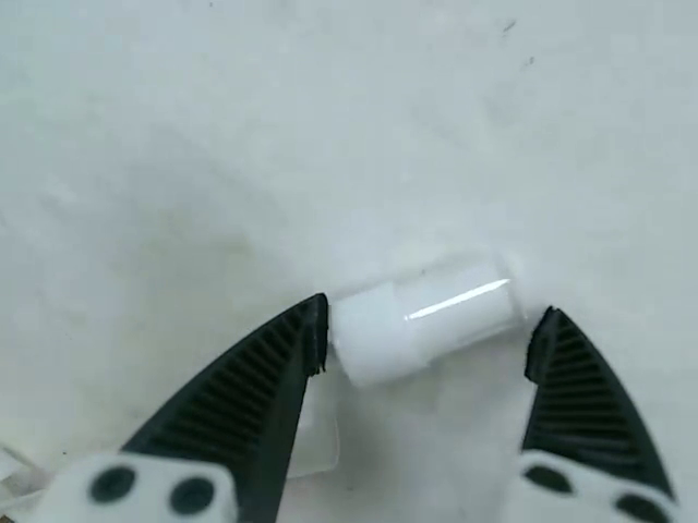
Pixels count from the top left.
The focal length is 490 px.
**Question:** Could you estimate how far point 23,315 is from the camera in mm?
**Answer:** Approx. 156 mm

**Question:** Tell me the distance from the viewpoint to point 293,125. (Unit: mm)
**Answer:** Approx. 127 mm

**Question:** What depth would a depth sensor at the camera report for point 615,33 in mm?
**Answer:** Approx. 109 mm

